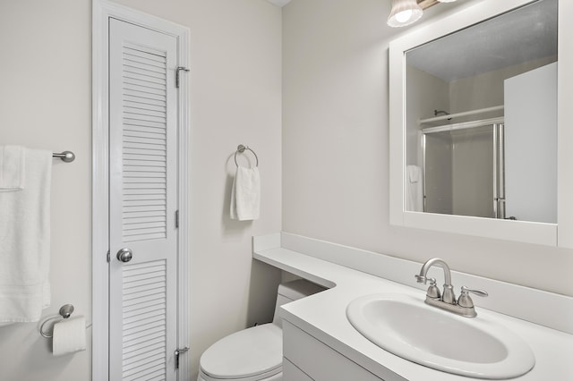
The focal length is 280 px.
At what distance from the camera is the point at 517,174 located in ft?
3.12

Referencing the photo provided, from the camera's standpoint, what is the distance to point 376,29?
1400 millimetres

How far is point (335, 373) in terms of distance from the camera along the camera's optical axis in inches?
33.7

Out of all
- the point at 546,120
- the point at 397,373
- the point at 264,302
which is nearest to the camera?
the point at 397,373

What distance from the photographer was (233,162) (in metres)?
1.79

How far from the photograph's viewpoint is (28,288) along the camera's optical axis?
1089mm

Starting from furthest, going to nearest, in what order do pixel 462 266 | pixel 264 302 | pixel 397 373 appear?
pixel 264 302 > pixel 462 266 > pixel 397 373

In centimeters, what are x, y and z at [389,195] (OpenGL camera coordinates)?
(49, -2, -134)

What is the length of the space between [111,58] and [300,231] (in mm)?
1421

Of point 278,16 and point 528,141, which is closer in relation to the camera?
point 528,141

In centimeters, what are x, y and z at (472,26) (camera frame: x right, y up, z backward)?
(70, 62, -106)

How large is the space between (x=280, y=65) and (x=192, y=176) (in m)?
1.06

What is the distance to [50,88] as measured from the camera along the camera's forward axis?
1.22m

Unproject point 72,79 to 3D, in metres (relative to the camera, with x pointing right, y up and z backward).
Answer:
(-0.97, 0.51, -1.27)

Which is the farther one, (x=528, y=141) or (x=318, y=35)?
(x=318, y=35)

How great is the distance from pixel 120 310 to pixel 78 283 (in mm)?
238

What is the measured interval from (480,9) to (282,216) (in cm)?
152

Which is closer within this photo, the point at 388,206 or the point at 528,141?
the point at 528,141

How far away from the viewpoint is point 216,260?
5.65 feet

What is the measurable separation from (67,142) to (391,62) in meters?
1.53

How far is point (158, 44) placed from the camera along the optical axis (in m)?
1.50

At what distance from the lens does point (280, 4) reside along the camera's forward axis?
1.99m

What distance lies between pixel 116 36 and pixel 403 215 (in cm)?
162
